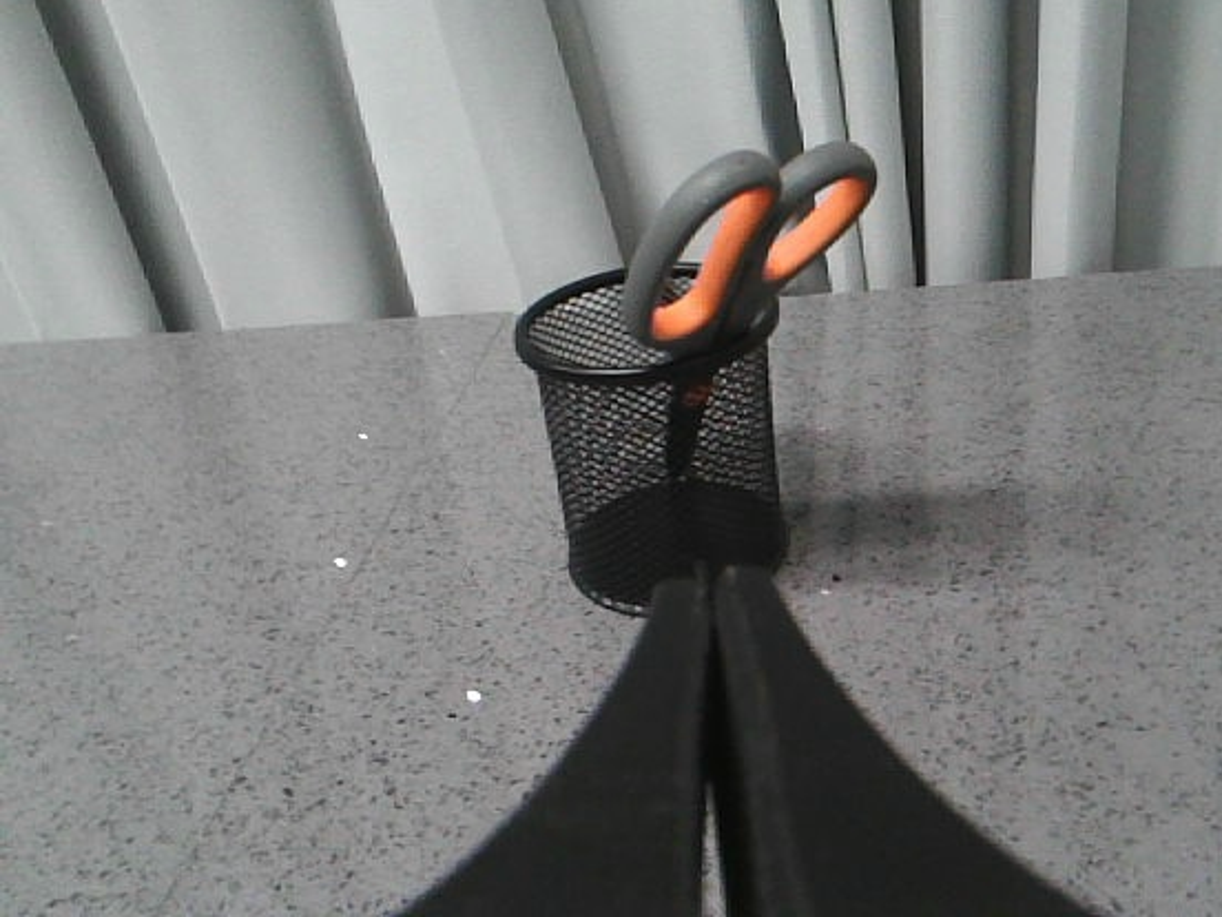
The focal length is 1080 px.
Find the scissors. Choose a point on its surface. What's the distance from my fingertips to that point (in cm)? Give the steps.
Where the fingertips would meet: pixel (722, 657), depth ~ 11.7 cm
Scissors: pixel (756, 258), depth ~ 30.1 cm
Ahead = object depth - fingertip depth = 30.1 - 11.7 = 18.4 cm
Right of the fingertips ~ 1.0 cm
Down from the fingertips ~ -6.1 cm
Distance = sqrt(ahead**2 + right**2 + down**2) = sqrt(18.4**2 + 1.0**2 + (-6.1)**2) = 19.4 cm
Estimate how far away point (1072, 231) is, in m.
0.595
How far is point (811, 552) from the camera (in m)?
0.393
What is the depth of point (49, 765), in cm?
33.4
